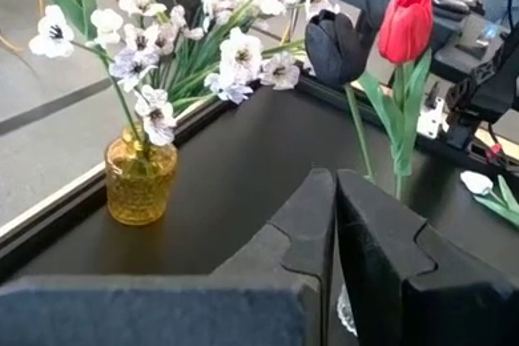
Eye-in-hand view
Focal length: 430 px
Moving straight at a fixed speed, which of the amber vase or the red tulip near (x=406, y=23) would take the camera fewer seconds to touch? The red tulip.
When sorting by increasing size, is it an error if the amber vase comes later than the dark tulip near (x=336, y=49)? No.
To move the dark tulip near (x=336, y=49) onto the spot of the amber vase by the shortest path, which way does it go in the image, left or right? Left.
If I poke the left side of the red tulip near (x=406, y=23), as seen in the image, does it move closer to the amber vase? No.
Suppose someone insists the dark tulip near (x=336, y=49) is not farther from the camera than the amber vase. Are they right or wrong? Right.
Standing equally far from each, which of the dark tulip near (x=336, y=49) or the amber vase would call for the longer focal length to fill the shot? The dark tulip.
